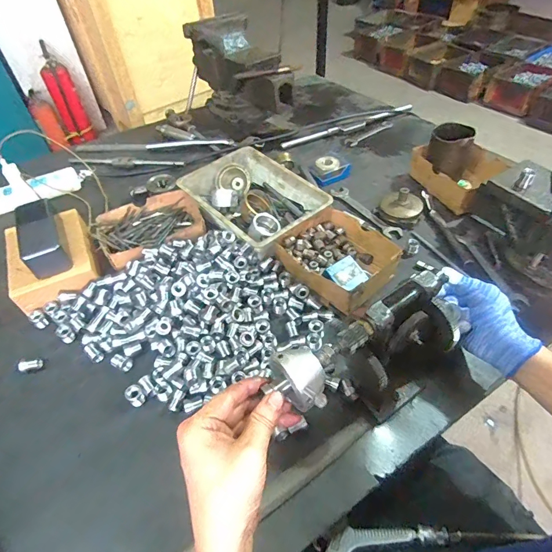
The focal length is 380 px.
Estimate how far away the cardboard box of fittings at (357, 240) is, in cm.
60.9
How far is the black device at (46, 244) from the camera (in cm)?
57.9
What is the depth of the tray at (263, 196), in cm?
68.8
